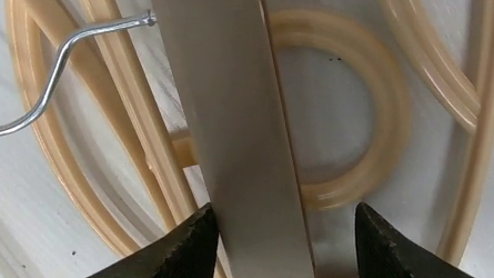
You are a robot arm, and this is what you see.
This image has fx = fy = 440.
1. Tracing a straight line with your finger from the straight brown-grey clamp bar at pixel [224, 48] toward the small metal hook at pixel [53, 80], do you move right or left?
Left
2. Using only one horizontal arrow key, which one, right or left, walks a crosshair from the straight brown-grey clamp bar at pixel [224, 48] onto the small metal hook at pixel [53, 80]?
Left
